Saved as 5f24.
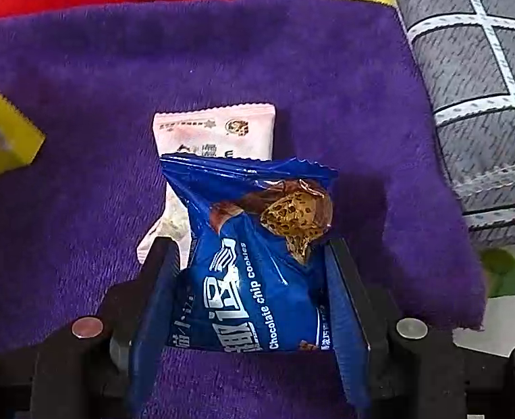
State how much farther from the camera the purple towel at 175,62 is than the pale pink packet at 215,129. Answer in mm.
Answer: 27
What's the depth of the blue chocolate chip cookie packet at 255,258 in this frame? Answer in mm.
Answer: 107
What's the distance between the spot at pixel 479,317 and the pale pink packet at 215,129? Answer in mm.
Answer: 123
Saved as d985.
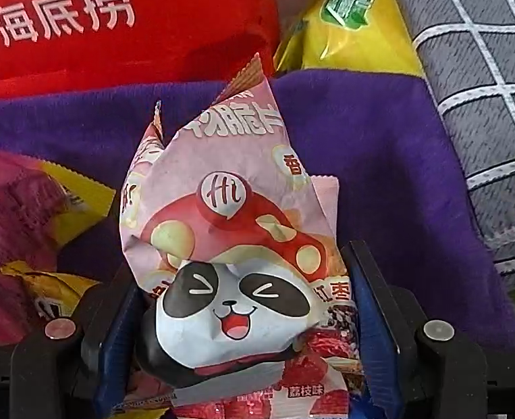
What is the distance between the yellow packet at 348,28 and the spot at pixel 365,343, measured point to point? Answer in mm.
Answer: 179
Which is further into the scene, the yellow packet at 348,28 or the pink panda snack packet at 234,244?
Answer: yellow packet
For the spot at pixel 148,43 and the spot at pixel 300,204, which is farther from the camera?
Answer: spot at pixel 148,43
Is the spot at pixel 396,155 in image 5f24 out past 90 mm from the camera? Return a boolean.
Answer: True
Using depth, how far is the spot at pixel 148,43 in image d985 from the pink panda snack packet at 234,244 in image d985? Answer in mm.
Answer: 153
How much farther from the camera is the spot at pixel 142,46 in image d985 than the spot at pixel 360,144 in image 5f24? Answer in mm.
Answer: 50
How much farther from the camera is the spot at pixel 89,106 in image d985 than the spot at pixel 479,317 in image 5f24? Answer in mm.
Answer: 123
